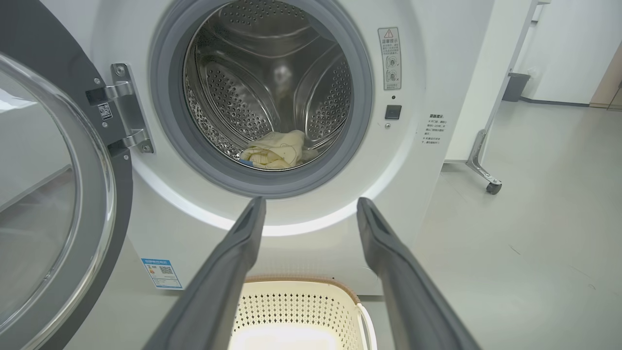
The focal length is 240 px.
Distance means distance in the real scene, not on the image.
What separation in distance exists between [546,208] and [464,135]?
44.2 centimetres

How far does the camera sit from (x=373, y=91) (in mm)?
353

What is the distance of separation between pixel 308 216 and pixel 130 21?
408 millimetres

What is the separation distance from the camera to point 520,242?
30.88 inches

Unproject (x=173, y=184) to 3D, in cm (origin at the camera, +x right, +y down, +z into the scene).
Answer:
(-25.0, 3.0, 43.5)

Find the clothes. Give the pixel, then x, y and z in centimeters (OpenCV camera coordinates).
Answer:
(274, 151), at (-8.1, -3.9, 54.2)

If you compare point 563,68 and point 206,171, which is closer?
point 206,171

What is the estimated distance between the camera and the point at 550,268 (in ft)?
2.265

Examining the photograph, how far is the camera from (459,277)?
662 millimetres

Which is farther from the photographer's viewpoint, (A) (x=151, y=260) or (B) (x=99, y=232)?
(A) (x=151, y=260)

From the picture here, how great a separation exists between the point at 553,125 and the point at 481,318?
236.0 centimetres

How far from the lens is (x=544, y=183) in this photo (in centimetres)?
112.6

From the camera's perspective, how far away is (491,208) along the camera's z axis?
3.106ft

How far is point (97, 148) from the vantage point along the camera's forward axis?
23.1cm

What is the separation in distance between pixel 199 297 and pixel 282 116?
2.122 feet

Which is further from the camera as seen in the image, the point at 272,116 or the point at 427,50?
the point at 272,116

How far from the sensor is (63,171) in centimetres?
25.9

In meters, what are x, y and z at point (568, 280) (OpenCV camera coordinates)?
(0.755, 0.327, 0.649)
